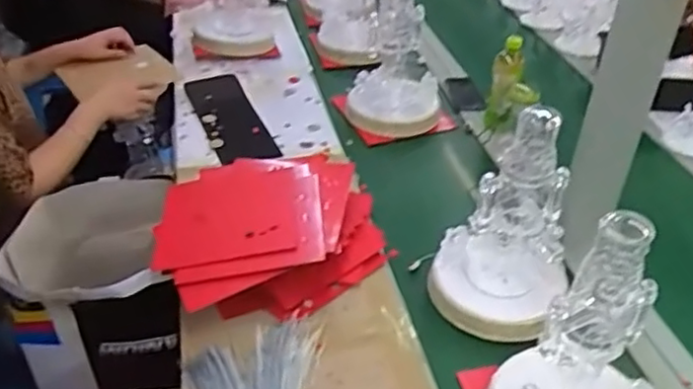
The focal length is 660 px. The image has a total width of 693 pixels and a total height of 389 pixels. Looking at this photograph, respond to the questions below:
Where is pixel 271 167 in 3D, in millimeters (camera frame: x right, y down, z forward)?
(-133, -48, 1178)

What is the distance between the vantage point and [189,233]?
107.1 centimetres

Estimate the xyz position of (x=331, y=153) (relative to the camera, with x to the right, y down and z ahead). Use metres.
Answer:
(-0.032, -0.086, 1.378)

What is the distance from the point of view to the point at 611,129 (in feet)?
3.401

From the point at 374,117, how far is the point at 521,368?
2.317 feet

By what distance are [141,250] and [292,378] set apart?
1.774 ft

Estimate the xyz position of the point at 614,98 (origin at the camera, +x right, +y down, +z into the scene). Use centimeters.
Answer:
(40.7, -14.6, 100.2)

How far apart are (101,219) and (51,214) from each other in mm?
87

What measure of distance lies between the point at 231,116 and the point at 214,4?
1.578ft

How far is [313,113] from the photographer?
1537 millimetres

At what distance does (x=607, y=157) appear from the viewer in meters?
1.064

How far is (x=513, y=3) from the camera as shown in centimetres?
208.8

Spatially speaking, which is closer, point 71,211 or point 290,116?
point 71,211

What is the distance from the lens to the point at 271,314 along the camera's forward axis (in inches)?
39.07

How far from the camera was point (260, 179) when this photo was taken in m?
1.149

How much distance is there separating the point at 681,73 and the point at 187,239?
1261mm

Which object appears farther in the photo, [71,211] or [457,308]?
[71,211]

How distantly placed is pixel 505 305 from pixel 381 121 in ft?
1.940

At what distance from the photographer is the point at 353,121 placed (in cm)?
148.6

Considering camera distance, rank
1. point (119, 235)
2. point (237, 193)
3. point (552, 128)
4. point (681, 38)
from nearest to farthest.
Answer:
point (552, 128), point (237, 193), point (119, 235), point (681, 38)

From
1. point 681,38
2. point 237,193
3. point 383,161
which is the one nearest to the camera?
point 237,193

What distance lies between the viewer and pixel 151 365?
1.139m

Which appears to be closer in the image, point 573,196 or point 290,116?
point 573,196
